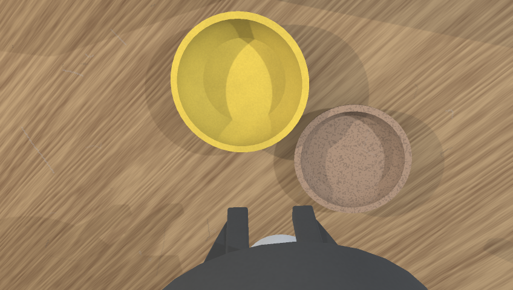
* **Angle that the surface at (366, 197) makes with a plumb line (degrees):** 29 deg
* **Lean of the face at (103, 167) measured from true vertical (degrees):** 90 deg
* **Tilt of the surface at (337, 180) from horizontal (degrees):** 0 deg
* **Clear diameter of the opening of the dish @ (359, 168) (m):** 0.053 metres
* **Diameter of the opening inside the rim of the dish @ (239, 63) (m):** 0.063 metres
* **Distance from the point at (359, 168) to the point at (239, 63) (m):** 0.087 metres
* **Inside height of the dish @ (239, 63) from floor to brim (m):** 0.016 metres
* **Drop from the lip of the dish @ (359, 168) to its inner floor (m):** 0.009 metres
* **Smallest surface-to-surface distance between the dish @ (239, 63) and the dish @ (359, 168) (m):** 0.008 metres
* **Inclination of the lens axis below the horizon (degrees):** 71 deg
